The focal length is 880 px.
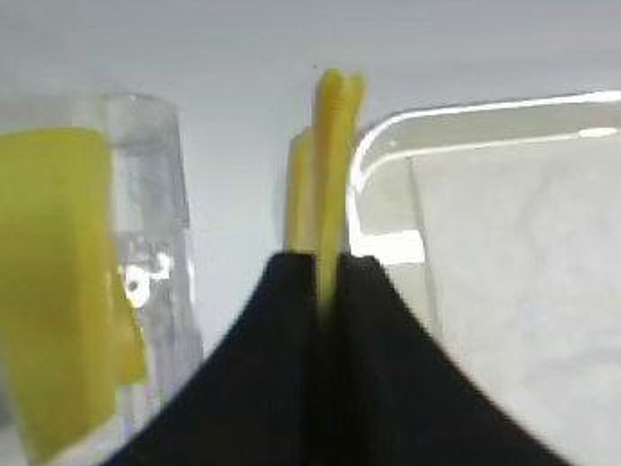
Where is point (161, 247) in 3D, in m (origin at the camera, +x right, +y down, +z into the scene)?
(-0.052, 0.005, 0.309)

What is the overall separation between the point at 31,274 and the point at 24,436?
4.0 centimetres

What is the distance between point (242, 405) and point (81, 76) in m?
0.250

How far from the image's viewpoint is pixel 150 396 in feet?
0.996

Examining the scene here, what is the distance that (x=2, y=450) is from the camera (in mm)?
293

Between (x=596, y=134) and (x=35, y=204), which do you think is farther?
(x=596, y=134)

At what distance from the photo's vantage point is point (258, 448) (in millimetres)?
75

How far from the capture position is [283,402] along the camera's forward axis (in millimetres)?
83

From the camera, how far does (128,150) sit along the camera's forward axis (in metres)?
0.310

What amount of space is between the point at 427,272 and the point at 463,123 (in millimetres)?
57

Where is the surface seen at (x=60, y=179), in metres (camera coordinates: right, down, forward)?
(-0.069, -0.015, 0.245)

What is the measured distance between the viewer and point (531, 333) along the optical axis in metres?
0.332

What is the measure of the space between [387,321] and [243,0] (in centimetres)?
25.0

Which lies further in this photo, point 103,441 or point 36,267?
point 103,441

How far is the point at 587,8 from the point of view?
356 millimetres

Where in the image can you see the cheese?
(333, 128)

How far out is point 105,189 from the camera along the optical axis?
0.264 meters

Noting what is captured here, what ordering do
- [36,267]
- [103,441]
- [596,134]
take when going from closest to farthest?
[36,267]
[103,441]
[596,134]
